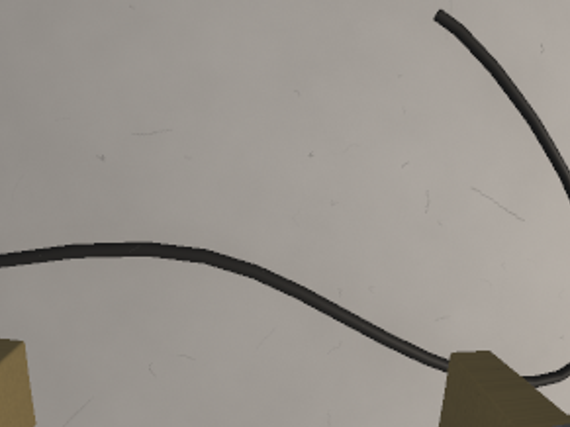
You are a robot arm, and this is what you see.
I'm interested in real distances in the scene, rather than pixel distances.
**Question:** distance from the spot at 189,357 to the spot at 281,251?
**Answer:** ~5.7 cm

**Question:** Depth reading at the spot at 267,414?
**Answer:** Its depth is about 20.9 cm.

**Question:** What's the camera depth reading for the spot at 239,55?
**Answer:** Roughly 19.1 cm from the viewpoint.

